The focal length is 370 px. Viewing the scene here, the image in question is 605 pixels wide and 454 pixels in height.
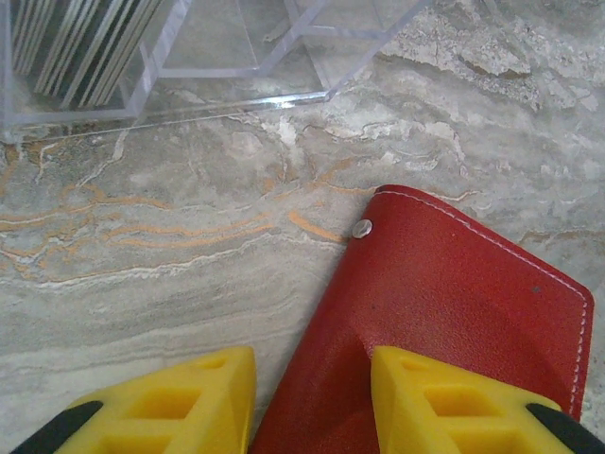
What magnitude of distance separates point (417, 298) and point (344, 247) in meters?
0.03

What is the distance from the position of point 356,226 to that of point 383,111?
0.05 m

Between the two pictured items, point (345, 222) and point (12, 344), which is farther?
point (345, 222)

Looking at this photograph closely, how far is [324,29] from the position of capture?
0.13m

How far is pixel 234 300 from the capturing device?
0.324 ft

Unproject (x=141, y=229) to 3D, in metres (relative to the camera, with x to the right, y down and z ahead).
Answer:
(-0.043, 0.000, 0.096)

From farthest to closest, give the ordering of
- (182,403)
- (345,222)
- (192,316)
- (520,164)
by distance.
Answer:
(520,164) → (345,222) → (192,316) → (182,403)

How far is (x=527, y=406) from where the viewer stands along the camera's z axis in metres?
0.06

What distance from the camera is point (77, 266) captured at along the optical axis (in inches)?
3.51

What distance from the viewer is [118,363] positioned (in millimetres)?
86

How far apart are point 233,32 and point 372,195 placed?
7.0 cm

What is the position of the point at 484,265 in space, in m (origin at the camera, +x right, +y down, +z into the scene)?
(0.051, 0.011, 0.107)

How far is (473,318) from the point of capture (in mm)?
102

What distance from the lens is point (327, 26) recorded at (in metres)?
0.14

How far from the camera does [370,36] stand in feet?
0.46

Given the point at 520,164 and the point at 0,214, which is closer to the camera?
the point at 0,214

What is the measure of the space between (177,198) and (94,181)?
2.1cm
